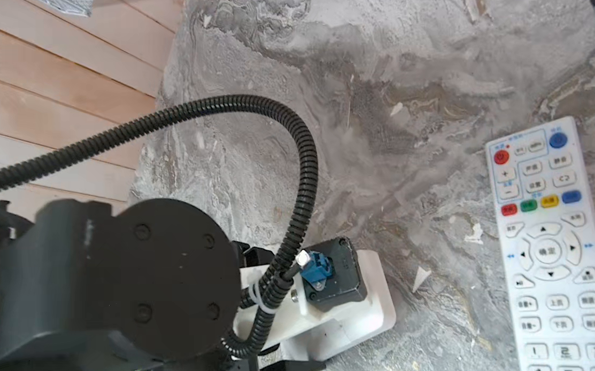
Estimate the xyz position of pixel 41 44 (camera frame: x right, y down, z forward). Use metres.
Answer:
(-0.392, -0.201, 0.605)

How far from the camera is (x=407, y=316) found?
0.255 metres

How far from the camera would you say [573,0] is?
227 millimetres

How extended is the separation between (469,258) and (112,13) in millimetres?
675

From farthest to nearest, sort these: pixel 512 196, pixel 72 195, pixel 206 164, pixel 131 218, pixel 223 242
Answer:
1. pixel 72 195
2. pixel 206 164
3. pixel 512 196
4. pixel 223 242
5. pixel 131 218

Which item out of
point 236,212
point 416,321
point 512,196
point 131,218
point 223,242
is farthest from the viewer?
point 236,212

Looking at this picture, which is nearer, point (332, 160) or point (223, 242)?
point (223, 242)

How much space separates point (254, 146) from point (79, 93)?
40.0cm

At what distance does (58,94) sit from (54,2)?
17.2 centimetres

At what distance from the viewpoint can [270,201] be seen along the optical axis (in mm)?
389

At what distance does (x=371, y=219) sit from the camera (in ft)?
0.969

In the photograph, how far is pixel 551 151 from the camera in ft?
0.658

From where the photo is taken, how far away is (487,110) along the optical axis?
0.816 feet

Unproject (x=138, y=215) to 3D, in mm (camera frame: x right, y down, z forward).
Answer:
(-59, 11, 138)

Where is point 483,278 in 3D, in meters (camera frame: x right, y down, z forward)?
(0.123, 0.058, 0.224)

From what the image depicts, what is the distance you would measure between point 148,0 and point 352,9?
0.467m

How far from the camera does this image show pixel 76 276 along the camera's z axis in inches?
4.55

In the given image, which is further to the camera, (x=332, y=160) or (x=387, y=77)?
(x=332, y=160)

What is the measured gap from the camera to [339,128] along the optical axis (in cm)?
34.2

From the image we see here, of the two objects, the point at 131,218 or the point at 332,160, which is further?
the point at 332,160

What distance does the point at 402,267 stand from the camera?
0.267 meters

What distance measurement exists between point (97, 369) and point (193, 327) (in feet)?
0.124

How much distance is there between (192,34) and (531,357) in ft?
1.948
